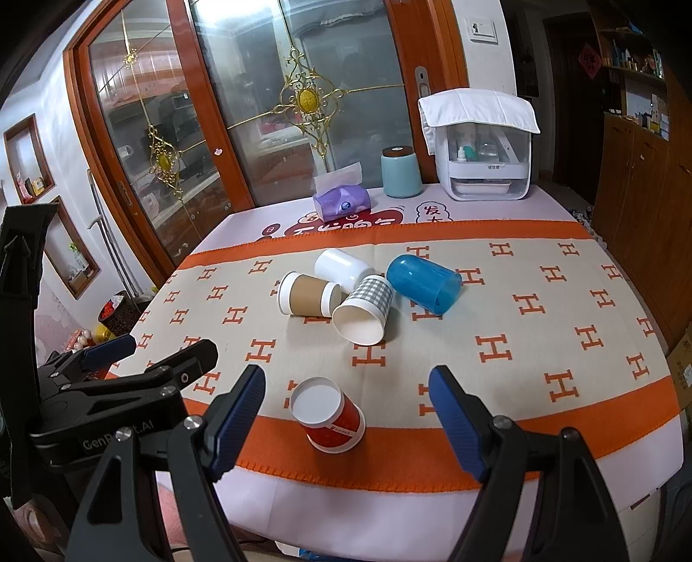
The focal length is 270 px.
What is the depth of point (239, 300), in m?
0.514
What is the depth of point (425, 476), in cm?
22.6
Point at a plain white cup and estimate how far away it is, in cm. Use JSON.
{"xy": [335, 266], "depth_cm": 43.7}
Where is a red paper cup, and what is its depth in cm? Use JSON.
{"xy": [332, 422], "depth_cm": 23.1}
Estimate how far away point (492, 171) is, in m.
0.539
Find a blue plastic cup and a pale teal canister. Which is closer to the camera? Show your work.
Blue plastic cup: at (424, 282), depth ≈ 36.6 cm
Pale teal canister: at (400, 162), depth ≈ 63.3 cm
Comparison: 36.6 < 63.3
Answer: blue plastic cup
